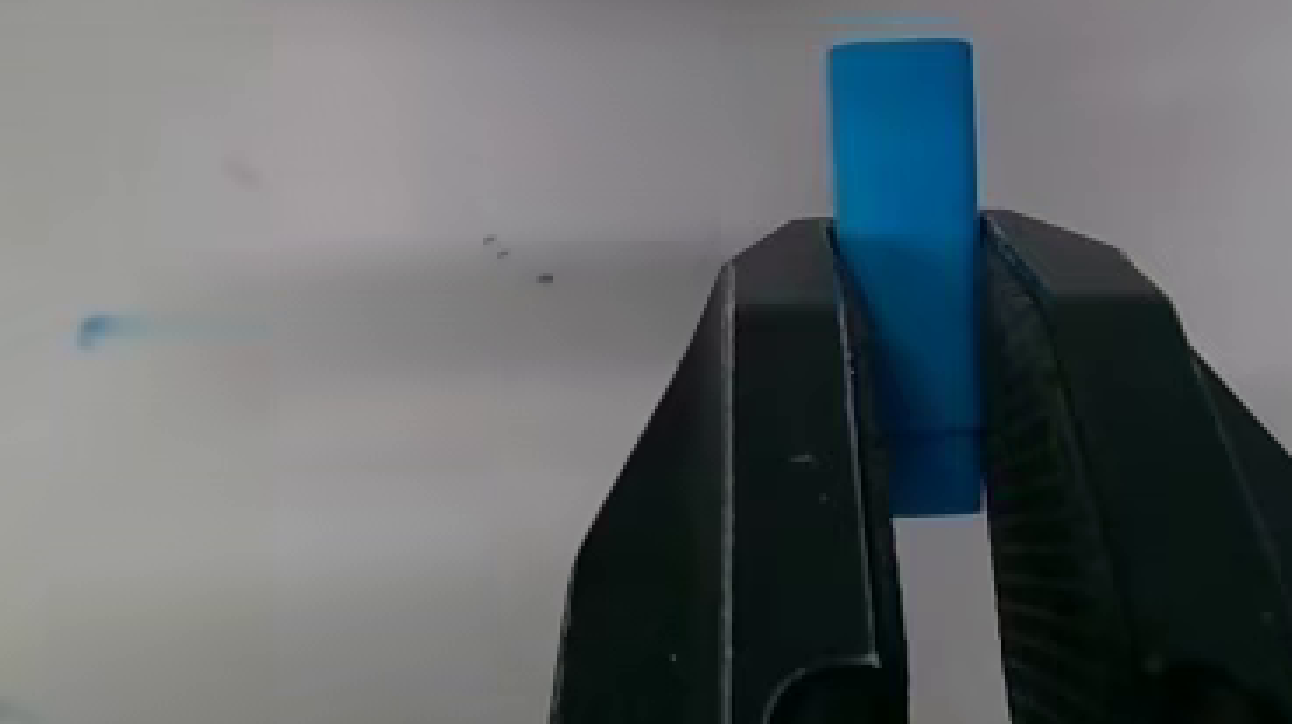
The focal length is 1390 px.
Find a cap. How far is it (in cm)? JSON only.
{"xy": [908, 197], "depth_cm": 9.3}
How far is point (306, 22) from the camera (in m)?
0.165
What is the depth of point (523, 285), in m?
0.165
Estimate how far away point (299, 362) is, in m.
0.154
